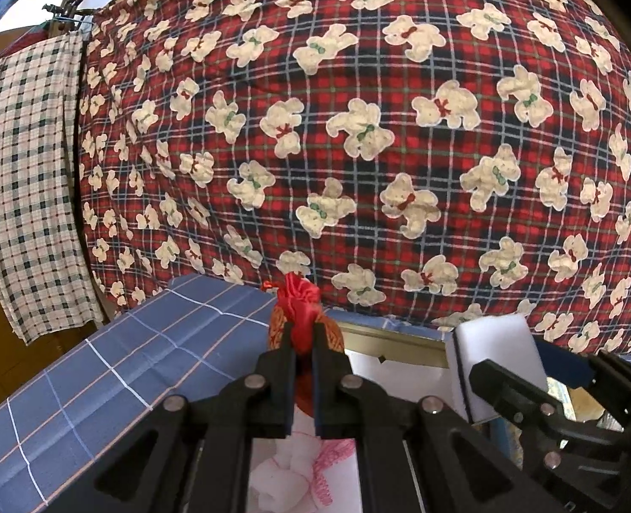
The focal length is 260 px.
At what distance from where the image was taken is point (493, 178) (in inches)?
9.06

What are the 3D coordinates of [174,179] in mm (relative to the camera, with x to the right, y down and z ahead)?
(-244, -137, 392)

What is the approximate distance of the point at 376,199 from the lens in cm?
29.0

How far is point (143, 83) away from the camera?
0.34 metres

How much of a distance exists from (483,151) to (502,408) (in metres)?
0.25

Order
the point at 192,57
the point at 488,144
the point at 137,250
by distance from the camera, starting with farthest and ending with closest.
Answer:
the point at 137,250, the point at 192,57, the point at 488,144

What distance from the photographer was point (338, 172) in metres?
0.29

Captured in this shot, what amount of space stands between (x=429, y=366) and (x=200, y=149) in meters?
0.43

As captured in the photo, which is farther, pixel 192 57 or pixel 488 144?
pixel 192 57

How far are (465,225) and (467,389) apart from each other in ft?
0.71

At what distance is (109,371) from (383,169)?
0.41 meters

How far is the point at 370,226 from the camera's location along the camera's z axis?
12.12 inches

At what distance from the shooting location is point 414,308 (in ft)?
1.11

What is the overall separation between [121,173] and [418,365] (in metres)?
0.72

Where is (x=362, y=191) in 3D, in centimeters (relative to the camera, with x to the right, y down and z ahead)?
(5.5, -7.5, 29.2)

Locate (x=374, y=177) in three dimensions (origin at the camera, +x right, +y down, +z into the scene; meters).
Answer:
(0.067, -0.090, 0.279)

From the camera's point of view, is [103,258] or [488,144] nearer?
[488,144]

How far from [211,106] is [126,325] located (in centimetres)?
35.5

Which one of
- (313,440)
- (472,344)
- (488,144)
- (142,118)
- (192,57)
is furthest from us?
(142,118)

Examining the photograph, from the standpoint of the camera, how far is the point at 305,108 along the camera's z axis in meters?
0.28

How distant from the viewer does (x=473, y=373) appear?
0.10 m

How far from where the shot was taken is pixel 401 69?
0.22 metres

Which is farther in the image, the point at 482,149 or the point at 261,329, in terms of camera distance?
the point at 261,329
